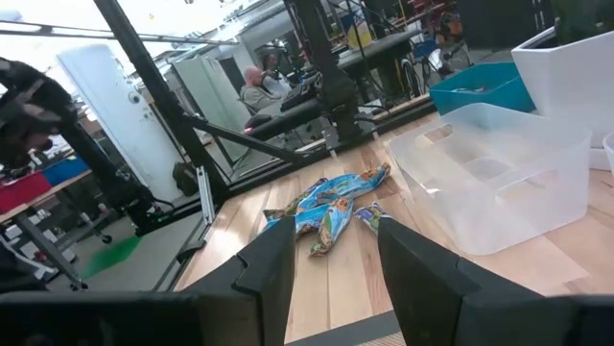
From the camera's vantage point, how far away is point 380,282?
32.9cm

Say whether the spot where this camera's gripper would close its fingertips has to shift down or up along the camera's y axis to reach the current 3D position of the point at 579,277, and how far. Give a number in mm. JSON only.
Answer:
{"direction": "down", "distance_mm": 62}

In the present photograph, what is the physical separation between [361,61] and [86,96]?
3.399 metres

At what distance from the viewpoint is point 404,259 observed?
3.25 inches

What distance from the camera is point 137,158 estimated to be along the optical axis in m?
3.623

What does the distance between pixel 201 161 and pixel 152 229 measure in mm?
253

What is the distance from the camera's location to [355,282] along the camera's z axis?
345mm

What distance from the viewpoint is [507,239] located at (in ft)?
0.947

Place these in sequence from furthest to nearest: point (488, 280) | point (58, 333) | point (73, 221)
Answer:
1. point (73, 221)
2. point (488, 280)
3. point (58, 333)

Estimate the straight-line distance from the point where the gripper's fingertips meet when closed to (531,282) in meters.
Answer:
0.239

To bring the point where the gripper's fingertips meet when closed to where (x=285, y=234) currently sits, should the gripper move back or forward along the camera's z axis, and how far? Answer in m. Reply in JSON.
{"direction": "back", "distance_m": 0.021}

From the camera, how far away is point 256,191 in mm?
764

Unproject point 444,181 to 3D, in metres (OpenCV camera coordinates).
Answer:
(0.195, 0.009, 0.442)

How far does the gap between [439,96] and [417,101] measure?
0.564ft

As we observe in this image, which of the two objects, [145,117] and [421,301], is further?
[145,117]

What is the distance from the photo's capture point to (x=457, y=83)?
66.5 centimetres

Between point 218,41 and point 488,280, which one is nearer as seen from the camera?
point 488,280

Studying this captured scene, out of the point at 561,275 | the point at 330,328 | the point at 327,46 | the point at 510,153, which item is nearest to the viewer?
the point at 561,275

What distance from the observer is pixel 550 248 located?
0.903 ft

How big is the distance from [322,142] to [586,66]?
558mm

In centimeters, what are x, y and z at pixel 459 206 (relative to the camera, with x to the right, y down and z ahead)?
(13.1, 2.7, 26.8)

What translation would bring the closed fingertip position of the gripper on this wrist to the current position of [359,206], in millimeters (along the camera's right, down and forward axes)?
(70, 31, 377)

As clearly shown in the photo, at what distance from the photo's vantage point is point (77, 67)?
3.285 metres

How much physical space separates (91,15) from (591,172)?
4205mm

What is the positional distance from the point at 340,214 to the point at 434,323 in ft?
1.230

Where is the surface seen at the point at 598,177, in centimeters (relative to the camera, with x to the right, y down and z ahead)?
(30.6, 0.3, 32.4)

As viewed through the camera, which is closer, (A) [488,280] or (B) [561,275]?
(A) [488,280]
